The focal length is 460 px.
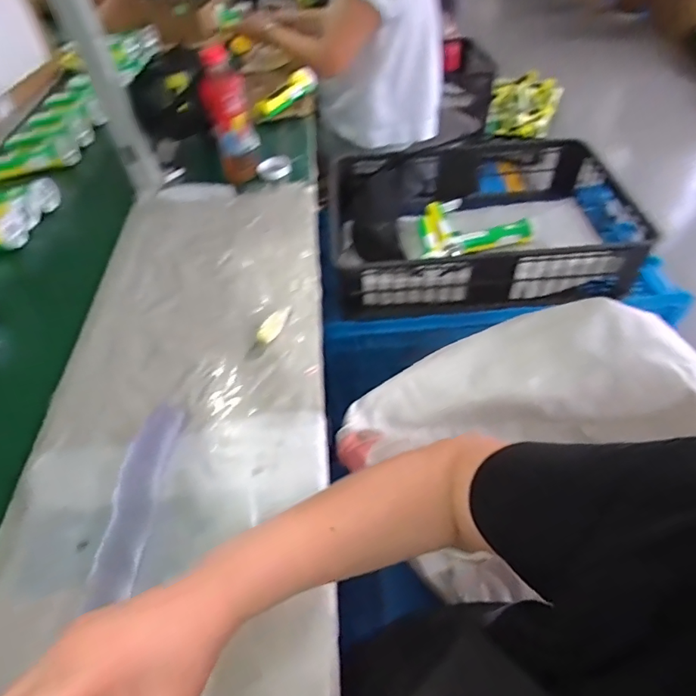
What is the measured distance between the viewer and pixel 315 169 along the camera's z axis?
0.92 metres

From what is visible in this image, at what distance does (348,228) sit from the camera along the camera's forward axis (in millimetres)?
1123

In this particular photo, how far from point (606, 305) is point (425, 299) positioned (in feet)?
1.03

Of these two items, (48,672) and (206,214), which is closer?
(48,672)

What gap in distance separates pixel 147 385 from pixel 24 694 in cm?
40.8

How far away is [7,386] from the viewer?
2.132ft

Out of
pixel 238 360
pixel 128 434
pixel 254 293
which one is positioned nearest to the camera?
pixel 128 434

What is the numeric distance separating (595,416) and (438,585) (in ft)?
1.10

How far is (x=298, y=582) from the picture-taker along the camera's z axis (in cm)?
29.1

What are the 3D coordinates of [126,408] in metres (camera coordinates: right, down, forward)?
(-0.273, 0.074, 0.569)

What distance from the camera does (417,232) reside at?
1.04 m

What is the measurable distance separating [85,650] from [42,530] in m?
0.30

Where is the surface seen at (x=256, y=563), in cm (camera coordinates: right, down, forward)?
(-5.7, 13.3, 28.4)

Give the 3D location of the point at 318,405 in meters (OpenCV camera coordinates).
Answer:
(-0.036, 0.070, 0.562)

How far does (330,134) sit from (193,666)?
1301 millimetres

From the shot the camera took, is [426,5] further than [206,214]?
Yes

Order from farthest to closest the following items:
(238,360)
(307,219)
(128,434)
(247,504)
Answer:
(307,219) > (238,360) > (128,434) > (247,504)

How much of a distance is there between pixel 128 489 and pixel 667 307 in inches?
39.32

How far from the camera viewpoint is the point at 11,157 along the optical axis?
1.03m

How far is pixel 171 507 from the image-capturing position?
1.555 ft

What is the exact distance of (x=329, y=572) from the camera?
0.30m

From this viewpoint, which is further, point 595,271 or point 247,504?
point 595,271

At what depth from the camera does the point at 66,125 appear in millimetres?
1045
